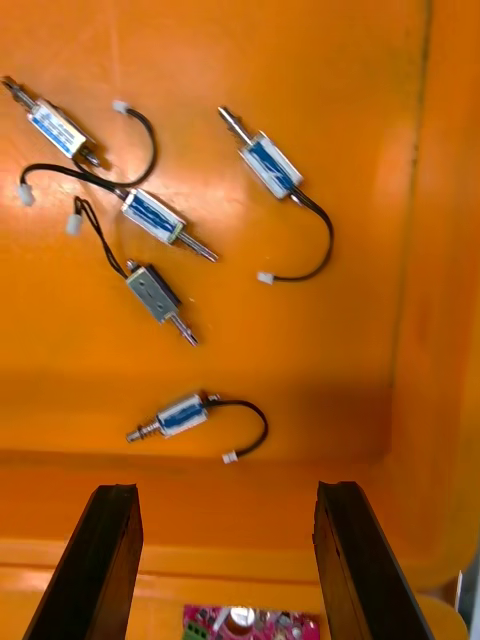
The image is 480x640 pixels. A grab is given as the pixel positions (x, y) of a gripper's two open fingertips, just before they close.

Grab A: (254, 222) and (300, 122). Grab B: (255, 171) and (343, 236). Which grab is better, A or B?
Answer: A

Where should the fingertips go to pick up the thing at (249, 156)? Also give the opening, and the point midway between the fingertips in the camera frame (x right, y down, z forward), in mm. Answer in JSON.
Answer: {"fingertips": [[262, 215], [316, 163]], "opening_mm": 37, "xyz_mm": [30, -62, 202]}

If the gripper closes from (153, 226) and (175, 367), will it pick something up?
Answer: No

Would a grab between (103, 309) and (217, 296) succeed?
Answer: Yes

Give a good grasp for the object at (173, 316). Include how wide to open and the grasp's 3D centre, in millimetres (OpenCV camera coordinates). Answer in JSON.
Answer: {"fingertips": [[139, 321], [190, 283]], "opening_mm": 37, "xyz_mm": [-36, -4, 219]}

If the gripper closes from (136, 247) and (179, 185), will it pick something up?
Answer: Yes

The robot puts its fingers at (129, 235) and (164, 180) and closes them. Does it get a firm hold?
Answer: Yes

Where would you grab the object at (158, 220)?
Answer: [[156, 248], [179, 194]]

